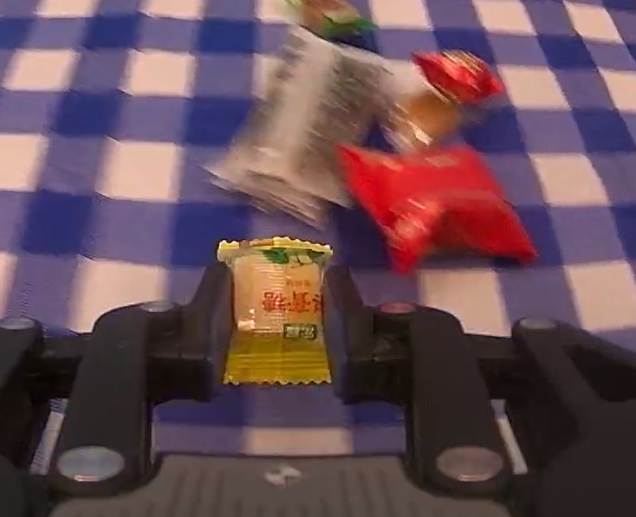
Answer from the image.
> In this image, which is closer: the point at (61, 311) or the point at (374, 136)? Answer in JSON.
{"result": "point at (61, 311)"}
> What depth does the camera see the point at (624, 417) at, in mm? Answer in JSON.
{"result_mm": 71}
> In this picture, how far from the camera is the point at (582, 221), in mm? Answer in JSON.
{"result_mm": 240}
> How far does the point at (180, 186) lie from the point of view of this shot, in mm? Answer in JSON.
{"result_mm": 232}
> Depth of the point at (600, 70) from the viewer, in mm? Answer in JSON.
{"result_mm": 294}
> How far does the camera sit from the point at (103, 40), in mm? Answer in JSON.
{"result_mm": 272}
